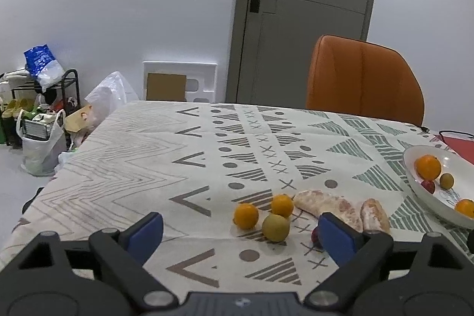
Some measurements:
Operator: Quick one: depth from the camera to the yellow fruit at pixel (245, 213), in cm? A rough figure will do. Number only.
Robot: 27
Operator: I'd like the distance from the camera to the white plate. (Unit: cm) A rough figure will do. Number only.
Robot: 36
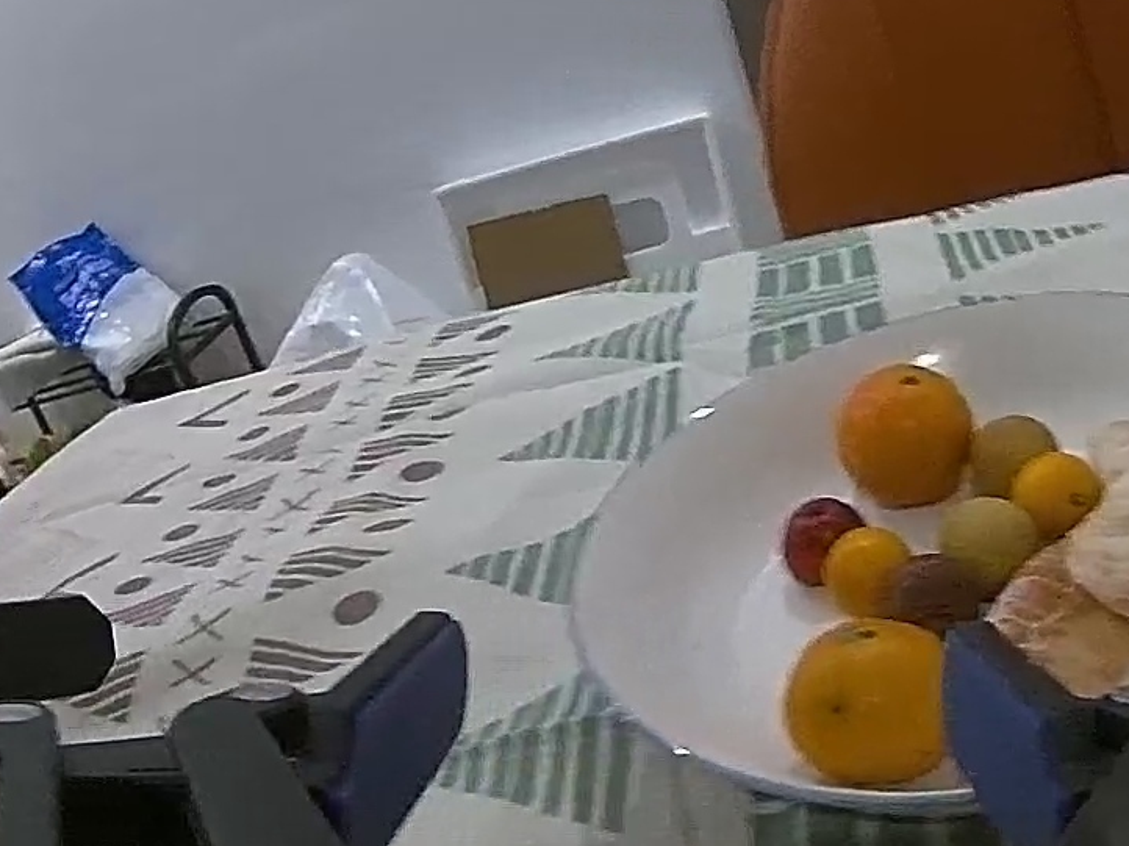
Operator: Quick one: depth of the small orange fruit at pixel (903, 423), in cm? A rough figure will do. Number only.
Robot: 33
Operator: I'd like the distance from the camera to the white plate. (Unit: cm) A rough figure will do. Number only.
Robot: 31
